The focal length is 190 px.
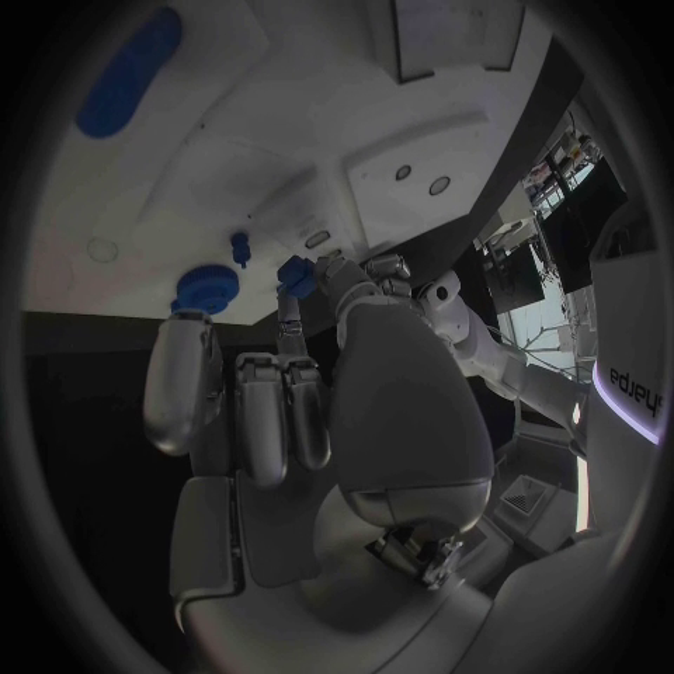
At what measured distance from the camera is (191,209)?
8.4 centimetres

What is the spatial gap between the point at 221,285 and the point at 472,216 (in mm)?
353

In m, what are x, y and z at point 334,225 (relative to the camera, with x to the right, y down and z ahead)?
(0.001, -0.075, 0.149)

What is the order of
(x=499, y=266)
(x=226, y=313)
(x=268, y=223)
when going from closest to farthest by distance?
(x=268, y=223) → (x=226, y=313) → (x=499, y=266)

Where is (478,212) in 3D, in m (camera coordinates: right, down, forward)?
(0.227, -0.155, 0.220)

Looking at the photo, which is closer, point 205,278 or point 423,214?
point 205,278

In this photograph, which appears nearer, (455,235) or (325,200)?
(325,200)

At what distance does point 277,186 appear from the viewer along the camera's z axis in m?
0.101

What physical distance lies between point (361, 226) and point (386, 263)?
95 millimetres

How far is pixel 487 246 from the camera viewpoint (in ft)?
3.751

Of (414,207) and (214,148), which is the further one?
(414,207)

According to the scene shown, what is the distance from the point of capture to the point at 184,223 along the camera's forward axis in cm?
8.9

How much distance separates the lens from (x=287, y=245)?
0.488 ft

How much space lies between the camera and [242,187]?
9.0cm

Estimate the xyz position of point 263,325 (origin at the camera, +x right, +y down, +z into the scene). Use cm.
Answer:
(-13.8, -1.7, 35.5)

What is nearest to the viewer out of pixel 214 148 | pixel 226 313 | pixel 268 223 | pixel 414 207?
pixel 214 148

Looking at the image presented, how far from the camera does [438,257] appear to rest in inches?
14.56

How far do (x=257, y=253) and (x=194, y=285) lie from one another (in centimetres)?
6.0

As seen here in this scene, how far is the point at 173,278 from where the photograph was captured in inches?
4.86

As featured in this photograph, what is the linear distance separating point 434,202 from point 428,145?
79mm

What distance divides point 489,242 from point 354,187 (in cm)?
168.6

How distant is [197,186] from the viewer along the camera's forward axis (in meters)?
0.074

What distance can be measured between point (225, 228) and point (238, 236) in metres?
0.012
